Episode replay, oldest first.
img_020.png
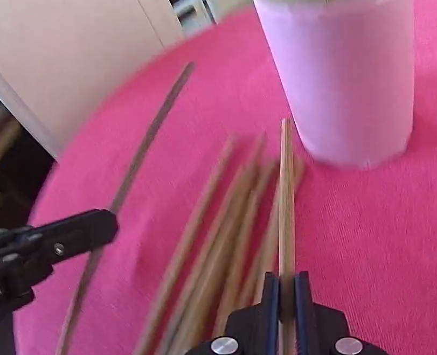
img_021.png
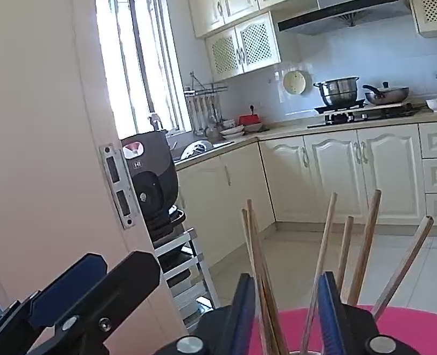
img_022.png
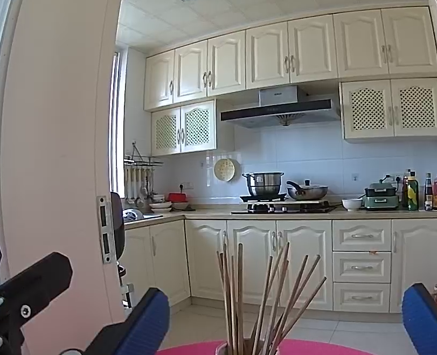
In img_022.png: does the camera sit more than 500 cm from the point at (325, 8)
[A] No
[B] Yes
[A] No
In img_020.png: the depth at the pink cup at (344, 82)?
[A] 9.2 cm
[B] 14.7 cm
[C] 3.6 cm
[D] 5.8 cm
[B] 14.7 cm
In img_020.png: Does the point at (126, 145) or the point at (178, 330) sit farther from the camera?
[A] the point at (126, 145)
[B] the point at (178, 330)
[A] the point at (126, 145)
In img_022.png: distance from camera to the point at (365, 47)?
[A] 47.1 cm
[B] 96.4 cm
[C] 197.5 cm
[C] 197.5 cm
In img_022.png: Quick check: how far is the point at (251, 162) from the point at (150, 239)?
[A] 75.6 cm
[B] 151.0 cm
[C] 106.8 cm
[C] 106.8 cm
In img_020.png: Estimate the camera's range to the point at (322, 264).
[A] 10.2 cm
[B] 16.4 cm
[B] 16.4 cm
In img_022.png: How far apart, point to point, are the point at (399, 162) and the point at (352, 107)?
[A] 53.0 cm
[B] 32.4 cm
[A] 53.0 cm
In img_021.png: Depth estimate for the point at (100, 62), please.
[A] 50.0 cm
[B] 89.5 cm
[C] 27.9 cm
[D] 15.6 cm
[A] 50.0 cm
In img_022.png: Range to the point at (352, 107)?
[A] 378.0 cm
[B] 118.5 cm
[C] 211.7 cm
[C] 211.7 cm
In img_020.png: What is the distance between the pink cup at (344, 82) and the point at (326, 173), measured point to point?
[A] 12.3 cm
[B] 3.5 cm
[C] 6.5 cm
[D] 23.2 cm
[C] 6.5 cm
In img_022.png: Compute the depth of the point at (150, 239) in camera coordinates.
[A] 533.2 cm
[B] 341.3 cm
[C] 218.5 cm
[C] 218.5 cm
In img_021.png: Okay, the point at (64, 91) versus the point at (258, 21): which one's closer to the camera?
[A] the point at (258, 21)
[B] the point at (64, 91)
[B] the point at (64, 91)
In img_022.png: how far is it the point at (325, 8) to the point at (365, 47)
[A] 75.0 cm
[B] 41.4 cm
[B] 41.4 cm
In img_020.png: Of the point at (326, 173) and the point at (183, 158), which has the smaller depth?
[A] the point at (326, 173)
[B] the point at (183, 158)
[A] the point at (326, 173)
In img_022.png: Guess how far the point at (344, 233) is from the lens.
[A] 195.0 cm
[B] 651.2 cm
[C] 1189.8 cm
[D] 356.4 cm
[A] 195.0 cm
